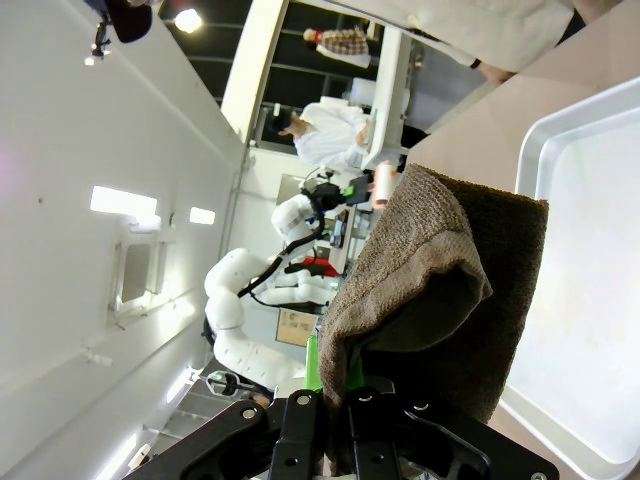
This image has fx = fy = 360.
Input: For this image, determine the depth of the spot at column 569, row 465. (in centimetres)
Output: 23.9
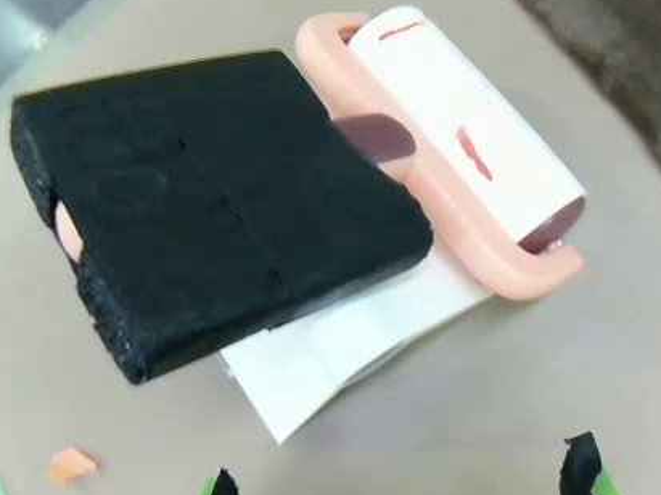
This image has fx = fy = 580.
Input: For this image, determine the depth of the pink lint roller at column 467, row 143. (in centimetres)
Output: 19.3
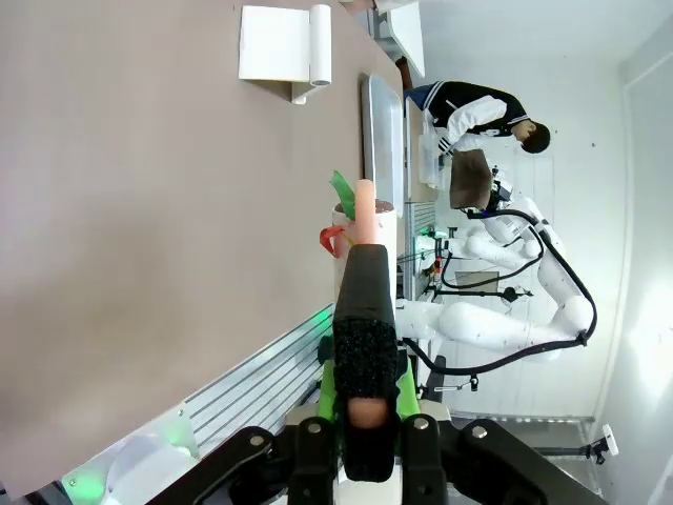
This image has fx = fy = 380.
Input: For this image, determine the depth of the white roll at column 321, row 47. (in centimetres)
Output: 41.3
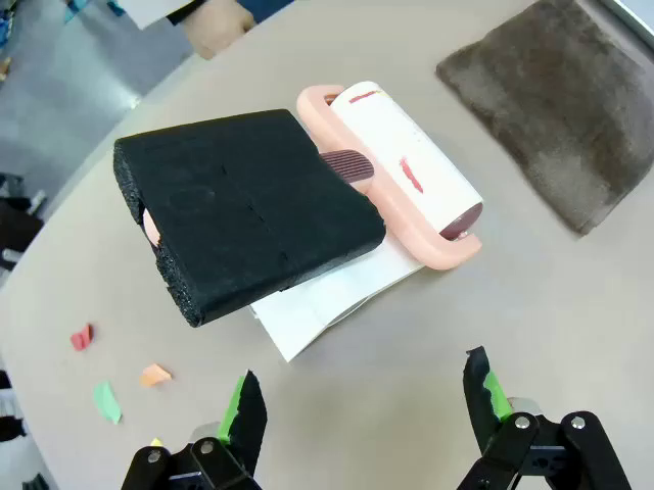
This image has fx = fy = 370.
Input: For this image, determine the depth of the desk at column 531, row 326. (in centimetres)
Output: 21.8
